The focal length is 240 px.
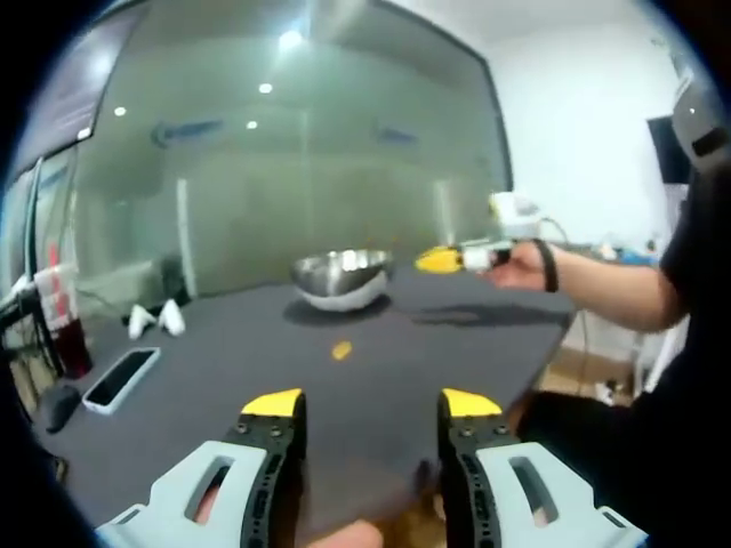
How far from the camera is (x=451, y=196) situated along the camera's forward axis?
1.101 meters

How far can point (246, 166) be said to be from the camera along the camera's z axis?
621 millimetres

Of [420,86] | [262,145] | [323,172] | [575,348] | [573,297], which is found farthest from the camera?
[575,348]

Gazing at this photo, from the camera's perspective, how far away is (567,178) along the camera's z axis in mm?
1038

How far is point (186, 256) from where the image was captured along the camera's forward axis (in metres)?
0.576

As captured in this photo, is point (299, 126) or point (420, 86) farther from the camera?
point (420, 86)

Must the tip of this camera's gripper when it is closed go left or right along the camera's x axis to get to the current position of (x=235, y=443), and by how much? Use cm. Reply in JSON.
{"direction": "left", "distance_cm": 4.3}

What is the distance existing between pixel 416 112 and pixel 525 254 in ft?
3.167

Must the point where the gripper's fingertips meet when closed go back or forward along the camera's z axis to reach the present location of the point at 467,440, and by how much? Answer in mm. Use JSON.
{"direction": "back", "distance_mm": 59}

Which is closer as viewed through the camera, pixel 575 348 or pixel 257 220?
pixel 257 220

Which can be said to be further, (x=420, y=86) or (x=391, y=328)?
(x=420, y=86)

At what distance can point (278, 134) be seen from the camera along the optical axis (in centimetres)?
65.0

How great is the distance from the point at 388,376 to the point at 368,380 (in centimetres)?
2.2

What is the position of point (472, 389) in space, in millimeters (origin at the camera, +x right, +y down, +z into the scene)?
(93, 105, 196)

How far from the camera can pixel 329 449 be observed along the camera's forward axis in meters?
0.144

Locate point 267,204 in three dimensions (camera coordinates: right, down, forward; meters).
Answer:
(-0.329, -0.228, 0.688)

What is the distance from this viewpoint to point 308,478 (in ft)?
0.380

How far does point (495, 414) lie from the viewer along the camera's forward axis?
76 millimetres

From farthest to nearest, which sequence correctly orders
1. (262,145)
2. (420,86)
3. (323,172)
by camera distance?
(420,86) > (323,172) > (262,145)

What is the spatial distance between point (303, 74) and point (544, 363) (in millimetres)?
1043

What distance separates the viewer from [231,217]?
24.94 inches

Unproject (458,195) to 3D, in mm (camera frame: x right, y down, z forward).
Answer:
(436, -414, 1126)

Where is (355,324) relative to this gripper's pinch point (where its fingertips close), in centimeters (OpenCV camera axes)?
(-2.3, 2.2, 24.3)

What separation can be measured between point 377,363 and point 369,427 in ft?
0.314

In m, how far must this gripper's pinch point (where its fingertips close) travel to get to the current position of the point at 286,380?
0.151

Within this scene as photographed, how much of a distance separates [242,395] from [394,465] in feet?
0.538

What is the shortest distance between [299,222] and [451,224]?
733mm
